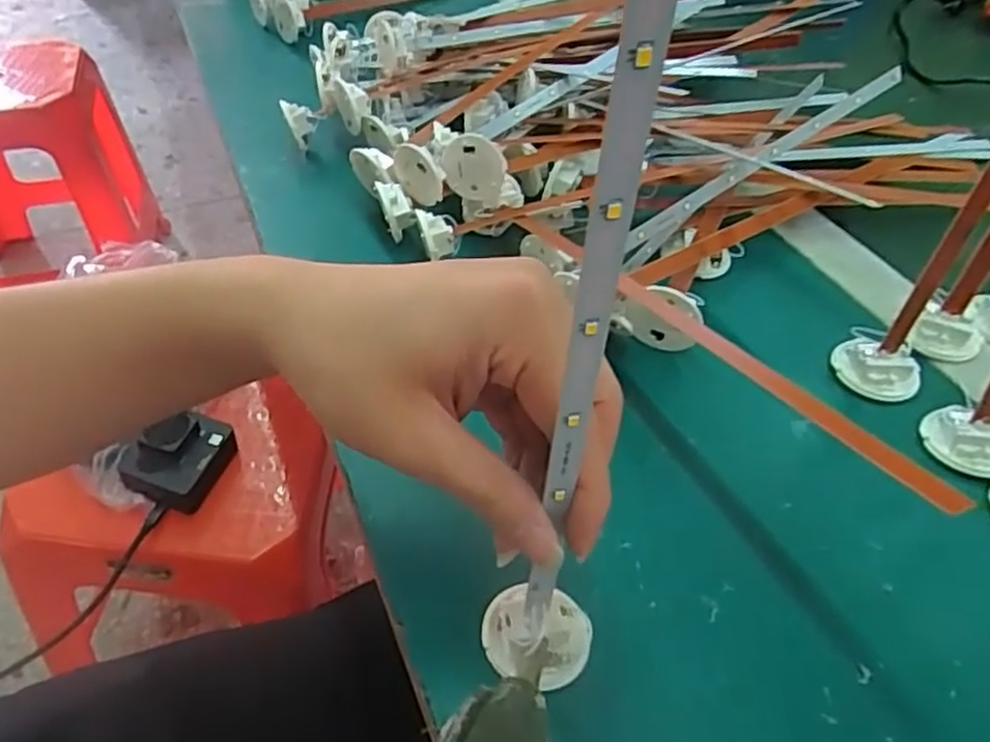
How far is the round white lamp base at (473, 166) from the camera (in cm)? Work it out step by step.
Edge pixels: (476, 134), (476, 206)
Physical size ≈ 4.2 cm
Apparent size = 206 − 134 = 72 px
Focal length ≈ 730 px
Depth = focal length × physical size / apparent size = 730 × 4.2 / 72 = 42.6 cm
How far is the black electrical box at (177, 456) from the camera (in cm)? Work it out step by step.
Edge pixels: (205, 416), (147, 500)
Physical size ≈ 8.9 cm
Apparent size = √((205 − 147)² + (500 − 416)²) = 102 px
Depth = focal length × physical size / apparent size = 730 × 8.9 / 102 = 63.7 cm
